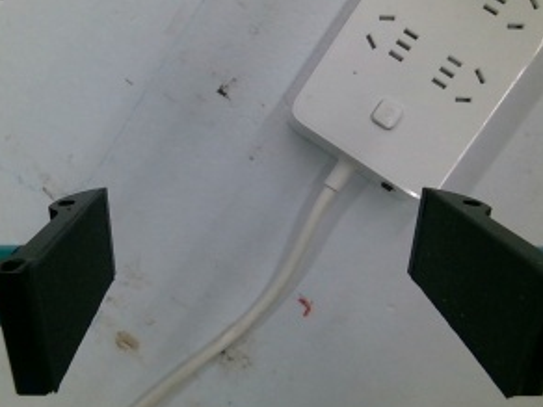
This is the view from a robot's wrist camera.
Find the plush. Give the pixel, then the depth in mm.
not in view

Find the strip and give the pixel.
(428,78)

